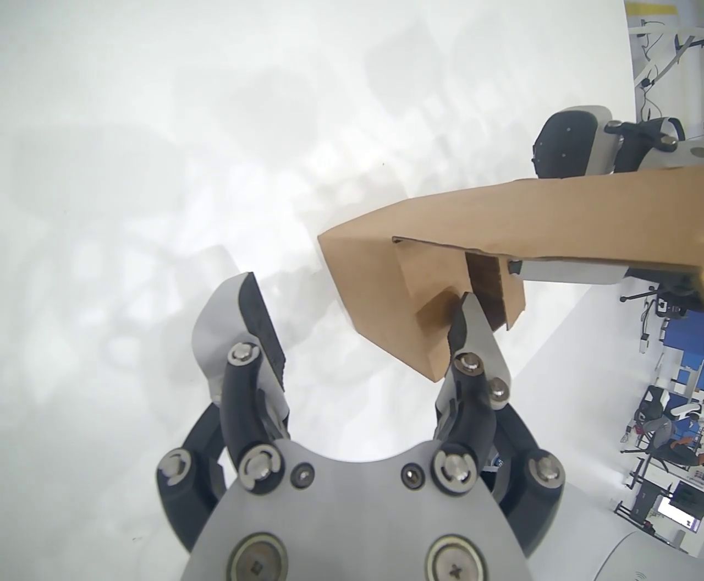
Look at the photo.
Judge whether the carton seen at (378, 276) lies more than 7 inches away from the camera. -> No.
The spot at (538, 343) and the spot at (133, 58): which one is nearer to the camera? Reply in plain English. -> The spot at (133, 58) is nearer the lens.
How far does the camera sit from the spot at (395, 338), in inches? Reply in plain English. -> 5.7 inches, roughly.
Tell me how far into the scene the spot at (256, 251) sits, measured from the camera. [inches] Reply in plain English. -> Approximately 6.0 inches.
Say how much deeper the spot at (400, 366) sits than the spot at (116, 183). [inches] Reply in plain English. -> Just about 4.5 inches.
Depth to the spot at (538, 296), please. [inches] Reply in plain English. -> It's 13.2 inches away.
